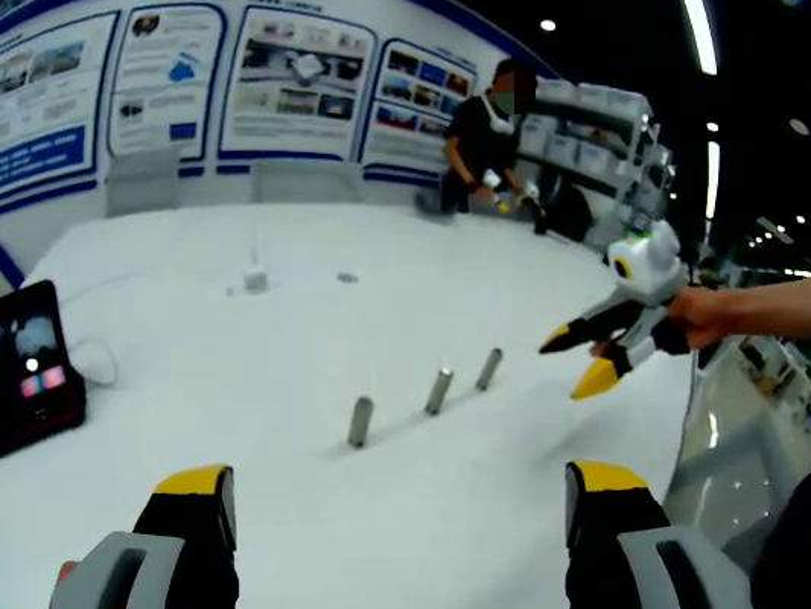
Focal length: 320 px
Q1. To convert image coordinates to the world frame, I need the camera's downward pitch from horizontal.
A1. 27 deg

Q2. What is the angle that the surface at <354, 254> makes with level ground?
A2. 0 deg

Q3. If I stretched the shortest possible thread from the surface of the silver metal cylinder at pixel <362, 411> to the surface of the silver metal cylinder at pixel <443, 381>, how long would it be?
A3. 8.1 cm

